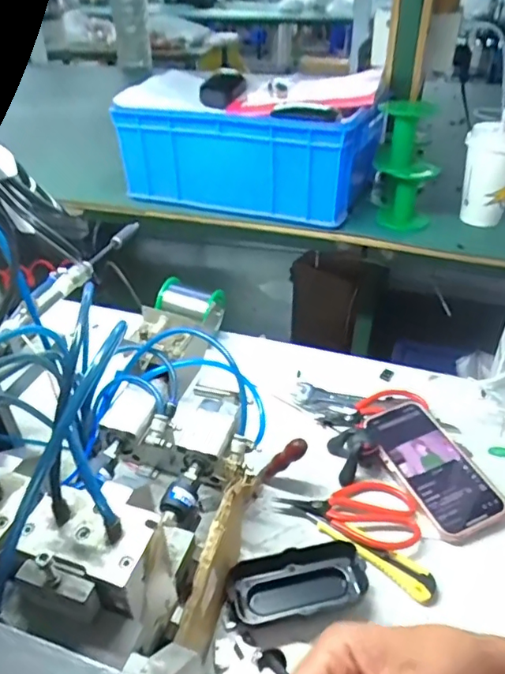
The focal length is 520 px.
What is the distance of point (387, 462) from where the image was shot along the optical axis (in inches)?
20.82

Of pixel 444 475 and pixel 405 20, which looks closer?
pixel 444 475

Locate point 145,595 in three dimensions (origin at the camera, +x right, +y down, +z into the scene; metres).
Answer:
(-0.058, 0.140, 0.280)

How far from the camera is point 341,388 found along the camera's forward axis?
25.24 inches

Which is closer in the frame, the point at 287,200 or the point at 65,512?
the point at 65,512

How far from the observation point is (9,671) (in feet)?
0.663

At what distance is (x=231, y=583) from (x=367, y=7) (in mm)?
1430

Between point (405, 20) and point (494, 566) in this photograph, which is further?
point (405, 20)

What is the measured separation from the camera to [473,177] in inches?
25.40

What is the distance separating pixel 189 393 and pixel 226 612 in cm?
26.7

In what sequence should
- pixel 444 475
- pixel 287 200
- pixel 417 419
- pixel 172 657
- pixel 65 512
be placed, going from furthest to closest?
1. pixel 287 200
2. pixel 417 419
3. pixel 444 475
4. pixel 65 512
5. pixel 172 657

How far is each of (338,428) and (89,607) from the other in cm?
36.4

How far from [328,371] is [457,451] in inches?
7.42

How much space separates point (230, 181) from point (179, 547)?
46.6cm

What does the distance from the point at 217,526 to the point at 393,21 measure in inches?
28.32

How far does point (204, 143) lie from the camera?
0.669m

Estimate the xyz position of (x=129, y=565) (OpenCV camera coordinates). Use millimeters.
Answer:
(-62, 115, 261)

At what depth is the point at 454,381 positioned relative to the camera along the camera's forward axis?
63.9 cm

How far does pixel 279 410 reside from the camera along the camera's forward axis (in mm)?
618

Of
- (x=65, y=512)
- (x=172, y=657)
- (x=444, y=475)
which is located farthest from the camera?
(x=444, y=475)

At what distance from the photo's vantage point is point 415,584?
427 millimetres

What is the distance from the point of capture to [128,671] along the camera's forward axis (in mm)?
203

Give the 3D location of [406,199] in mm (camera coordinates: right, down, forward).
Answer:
(203, -181, 679)
